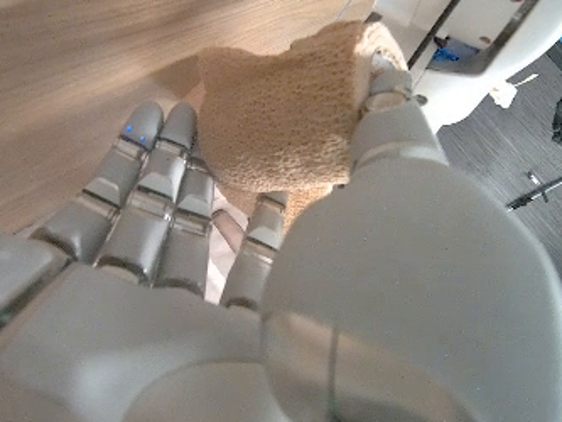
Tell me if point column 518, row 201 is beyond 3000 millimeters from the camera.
No
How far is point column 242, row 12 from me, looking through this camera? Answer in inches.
13.3 inches
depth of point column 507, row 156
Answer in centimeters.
189.5 centimeters
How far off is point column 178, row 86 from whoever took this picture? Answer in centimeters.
35.4 centimeters
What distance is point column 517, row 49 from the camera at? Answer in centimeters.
18.7 centimeters
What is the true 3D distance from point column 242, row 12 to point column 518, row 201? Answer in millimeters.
1958 millimeters
